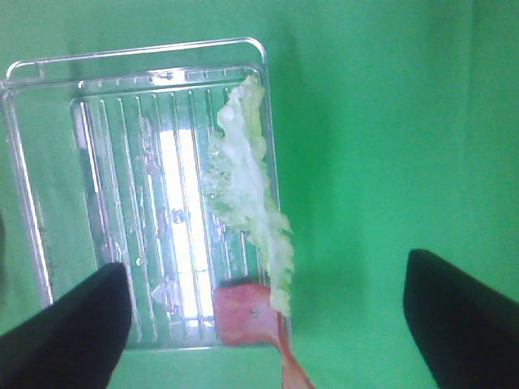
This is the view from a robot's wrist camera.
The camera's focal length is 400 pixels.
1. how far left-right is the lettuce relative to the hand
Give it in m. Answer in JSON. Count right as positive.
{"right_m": -0.012}
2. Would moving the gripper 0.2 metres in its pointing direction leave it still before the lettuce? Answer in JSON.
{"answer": false}
